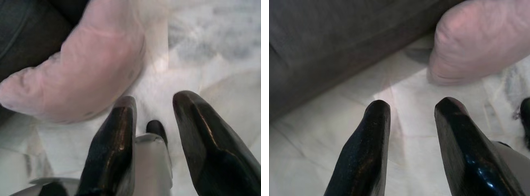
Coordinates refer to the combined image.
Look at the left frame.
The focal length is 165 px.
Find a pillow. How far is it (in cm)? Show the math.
Position in the image: (85, 77)
Edge pixels: (32, 115), (135, 21)
Size in the image = √((135 - 32)² + (115 - 21)²) = 139 px
Real size ≈ 37.2 cm
Distance from the camera = focal length · real size / size in the image = 165 · 37.2 / 139 = 44.2 cm
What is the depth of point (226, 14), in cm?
65.2
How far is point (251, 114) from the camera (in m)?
0.618
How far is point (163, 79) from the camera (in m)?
0.658
